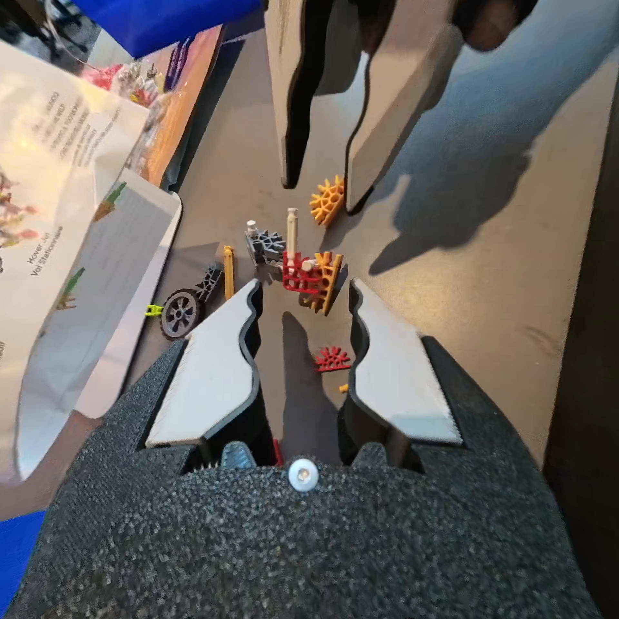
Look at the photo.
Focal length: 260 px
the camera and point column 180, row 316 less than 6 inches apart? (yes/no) No
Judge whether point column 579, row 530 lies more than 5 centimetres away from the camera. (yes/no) Yes
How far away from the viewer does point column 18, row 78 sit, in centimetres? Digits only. 10.3
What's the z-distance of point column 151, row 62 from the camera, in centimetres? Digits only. 32.2
